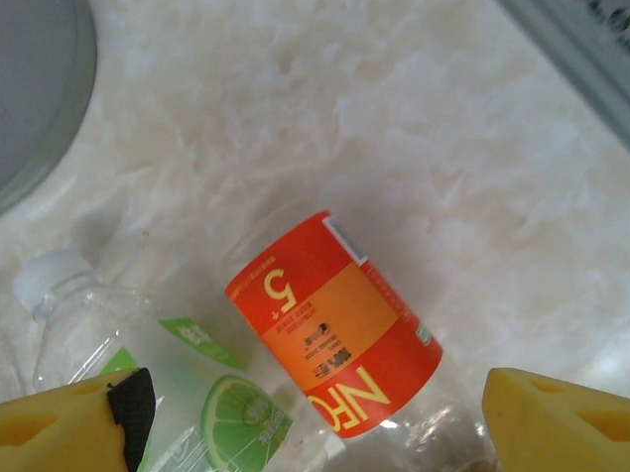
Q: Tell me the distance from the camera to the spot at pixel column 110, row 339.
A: approx. 6.0 in
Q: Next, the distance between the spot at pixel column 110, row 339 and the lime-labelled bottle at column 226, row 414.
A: approx. 2.1 in
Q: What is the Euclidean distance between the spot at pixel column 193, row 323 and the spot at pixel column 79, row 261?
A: approx. 2.4 in
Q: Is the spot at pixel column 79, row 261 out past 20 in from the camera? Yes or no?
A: no
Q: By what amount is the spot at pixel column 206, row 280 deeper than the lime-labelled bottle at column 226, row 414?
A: approx. 2.4 in
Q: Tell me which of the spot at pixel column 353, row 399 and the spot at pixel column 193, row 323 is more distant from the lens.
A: the spot at pixel column 193, row 323
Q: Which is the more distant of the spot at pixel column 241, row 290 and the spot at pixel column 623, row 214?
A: the spot at pixel column 623, row 214
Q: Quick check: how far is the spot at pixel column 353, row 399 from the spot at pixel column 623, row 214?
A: approx. 6.5 in
